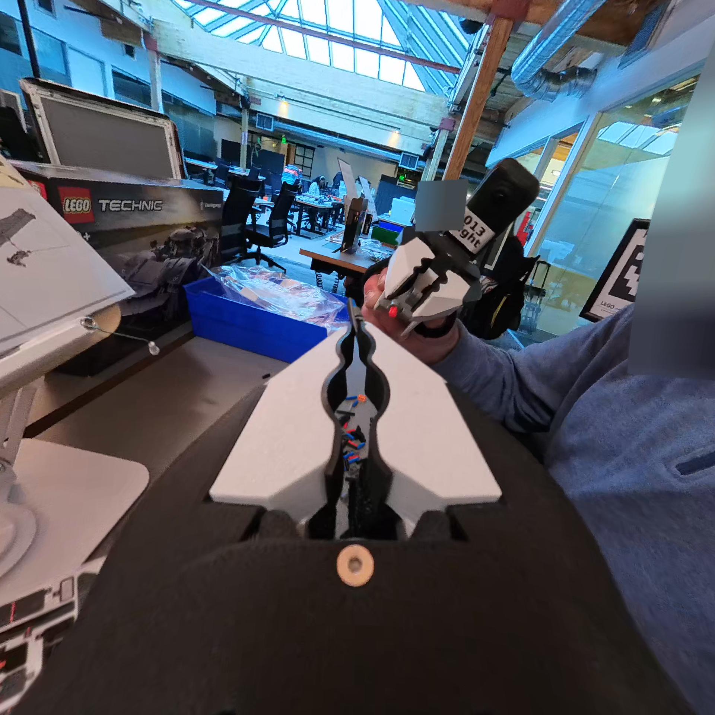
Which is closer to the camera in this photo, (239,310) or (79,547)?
(79,547)

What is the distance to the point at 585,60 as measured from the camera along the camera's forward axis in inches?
145.88

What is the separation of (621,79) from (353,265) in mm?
3545

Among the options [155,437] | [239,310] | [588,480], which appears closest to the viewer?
[588,480]

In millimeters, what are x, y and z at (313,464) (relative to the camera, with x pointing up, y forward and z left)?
(-25, 70, 10)

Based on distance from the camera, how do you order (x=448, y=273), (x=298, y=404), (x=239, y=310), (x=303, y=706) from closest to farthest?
(x=303, y=706)
(x=298, y=404)
(x=448, y=273)
(x=239, y=310)

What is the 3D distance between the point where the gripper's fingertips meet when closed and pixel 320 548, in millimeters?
112

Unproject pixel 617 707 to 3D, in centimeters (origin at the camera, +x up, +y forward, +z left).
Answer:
(-4.3, 3.6, -3.2)

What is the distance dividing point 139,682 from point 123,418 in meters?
0.45

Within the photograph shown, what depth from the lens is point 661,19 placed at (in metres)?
2.53

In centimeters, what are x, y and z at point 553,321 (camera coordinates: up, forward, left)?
(46.1, 388.7, -253.6)

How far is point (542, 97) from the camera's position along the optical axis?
11.821 feet

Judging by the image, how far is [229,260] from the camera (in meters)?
2.46

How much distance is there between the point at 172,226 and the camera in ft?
1.72

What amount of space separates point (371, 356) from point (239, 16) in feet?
24.25

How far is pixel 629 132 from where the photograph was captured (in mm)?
3134

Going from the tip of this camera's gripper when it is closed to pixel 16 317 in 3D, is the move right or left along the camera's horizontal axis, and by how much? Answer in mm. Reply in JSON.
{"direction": "left", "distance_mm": 242}

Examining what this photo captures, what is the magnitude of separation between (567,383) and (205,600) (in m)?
0.47

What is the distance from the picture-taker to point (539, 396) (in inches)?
16.70

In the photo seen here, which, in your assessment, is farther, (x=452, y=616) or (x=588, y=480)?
(x=588, y=480)

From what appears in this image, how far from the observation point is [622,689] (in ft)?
0.12

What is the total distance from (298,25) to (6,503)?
720.8cm

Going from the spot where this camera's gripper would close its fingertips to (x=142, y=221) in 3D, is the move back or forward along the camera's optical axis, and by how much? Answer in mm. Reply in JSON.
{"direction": "forward", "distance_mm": 306}

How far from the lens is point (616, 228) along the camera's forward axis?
3124 millimetres

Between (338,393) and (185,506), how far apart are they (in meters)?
0.06

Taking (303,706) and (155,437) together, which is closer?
(303,706)

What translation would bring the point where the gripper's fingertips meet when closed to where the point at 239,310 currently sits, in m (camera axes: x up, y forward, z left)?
(0.072, 0.402, 0.218)
